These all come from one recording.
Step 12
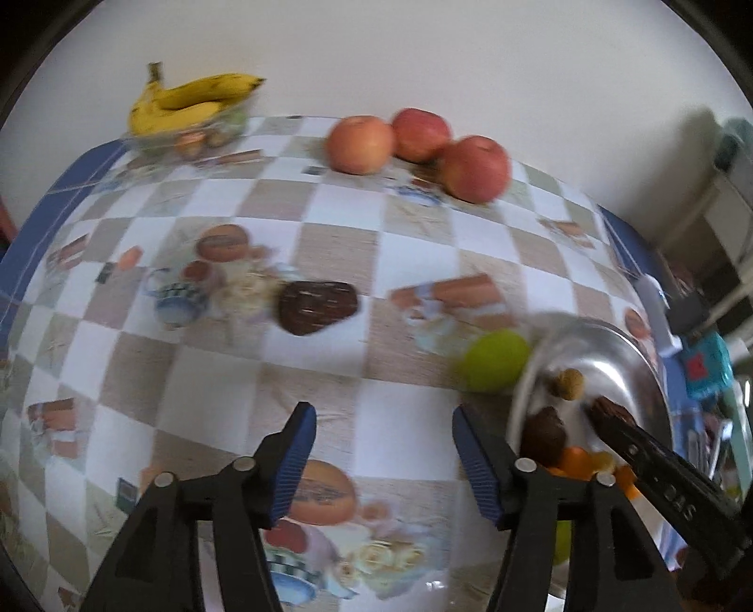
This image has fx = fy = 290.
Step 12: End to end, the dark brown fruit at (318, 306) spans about 55mm.
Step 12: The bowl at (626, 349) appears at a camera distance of 203mm.
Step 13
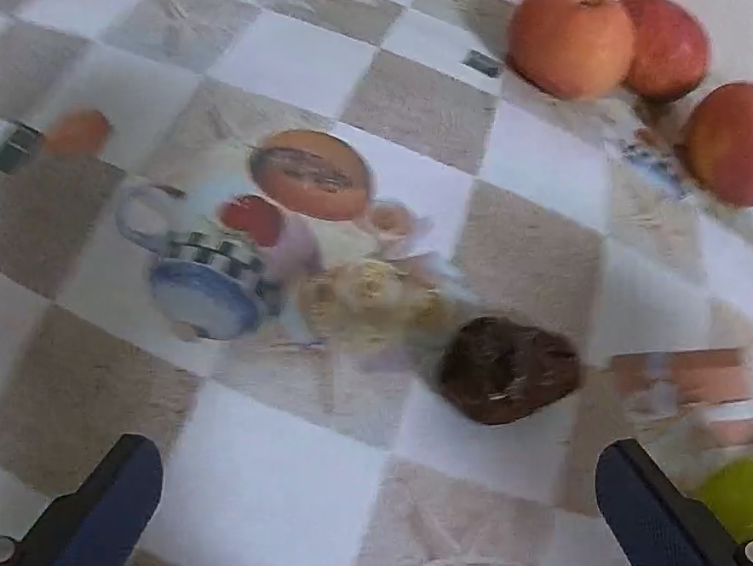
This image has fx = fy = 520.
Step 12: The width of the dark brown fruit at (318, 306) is 32mm.
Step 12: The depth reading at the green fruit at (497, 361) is 167mm.
